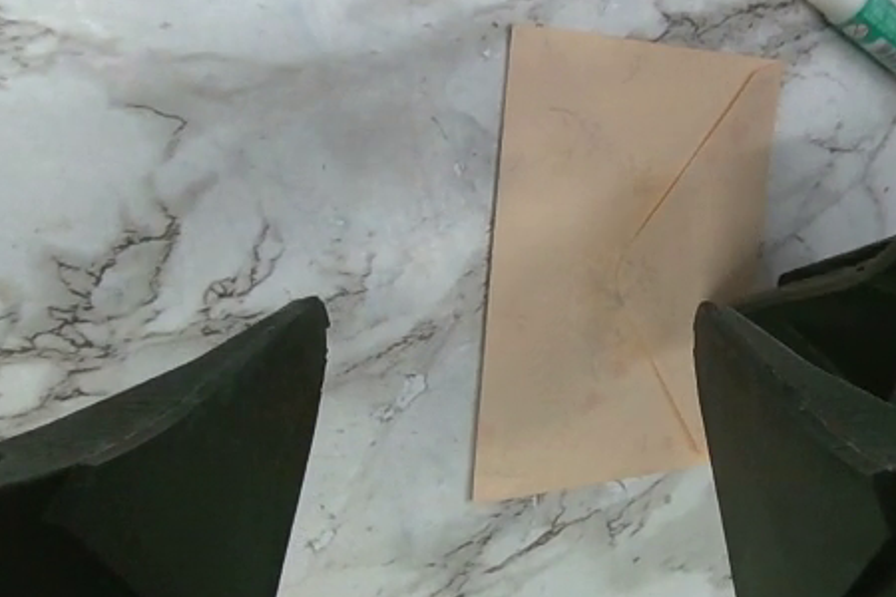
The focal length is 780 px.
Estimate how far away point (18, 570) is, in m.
0.062
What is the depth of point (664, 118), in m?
0.276
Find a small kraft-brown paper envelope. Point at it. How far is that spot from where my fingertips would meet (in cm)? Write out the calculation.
Where the fingertips would meet: pixel (508, 319), depth: about 14.9 cm
Small kraft-brown paper envelope: pixel (638, 142), depth: about 27.3 cm
Ahead = object depth - fingertip depth = 27.3 - 14.9 = 12.4 cm
Right of the fingertips: about 3.9 cm
Down from the fingertips: about -4.6 cm
Straight-line distance = sqrt(ahead^2 + right^2 + down^2) = sqrt(12.4^2 + 3.9^2 + (-4.6)^2) = 13.8 cm
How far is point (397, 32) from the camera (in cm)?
22.9
